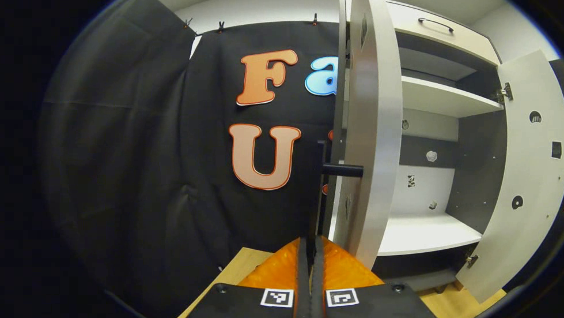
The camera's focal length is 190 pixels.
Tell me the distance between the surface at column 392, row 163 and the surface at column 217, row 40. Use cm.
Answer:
117.3 centimeters
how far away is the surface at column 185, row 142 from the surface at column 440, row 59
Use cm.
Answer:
111.0 centimeters
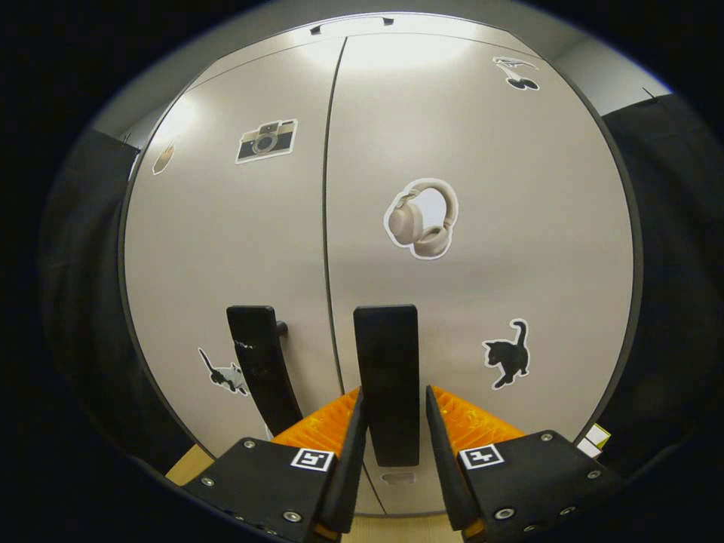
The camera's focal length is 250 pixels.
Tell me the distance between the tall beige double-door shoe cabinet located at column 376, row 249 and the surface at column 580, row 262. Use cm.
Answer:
16.5 centimeters
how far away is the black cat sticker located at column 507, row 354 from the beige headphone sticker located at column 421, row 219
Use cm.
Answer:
13.1 centimeters
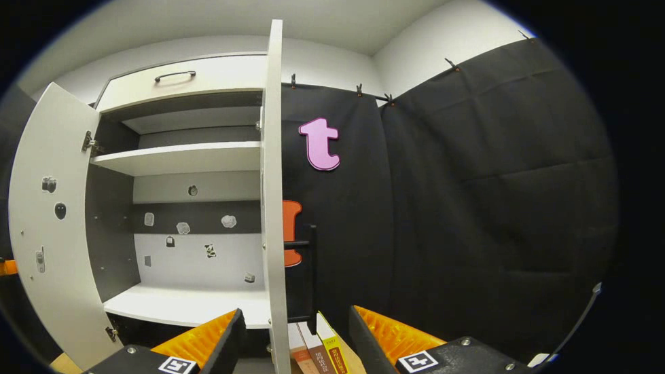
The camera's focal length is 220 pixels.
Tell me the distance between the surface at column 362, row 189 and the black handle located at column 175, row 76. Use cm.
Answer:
83.6 centimeters
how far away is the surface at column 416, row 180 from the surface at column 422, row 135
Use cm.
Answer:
25.1 centimeters
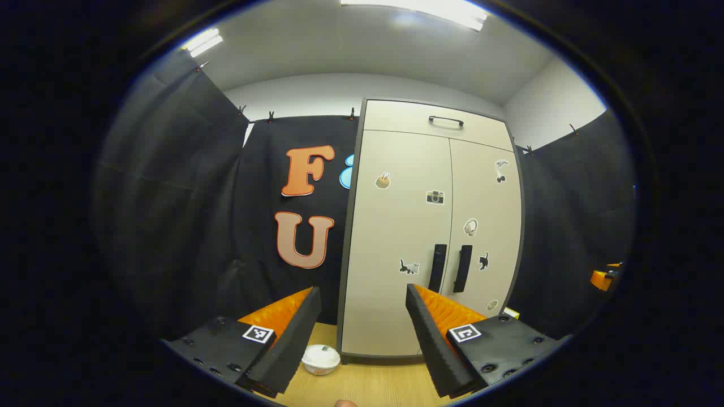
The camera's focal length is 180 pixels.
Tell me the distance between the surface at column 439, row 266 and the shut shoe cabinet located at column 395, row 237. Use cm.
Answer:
13.7 centimeters
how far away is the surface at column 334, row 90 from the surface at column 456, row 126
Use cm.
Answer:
172.9 centimeters
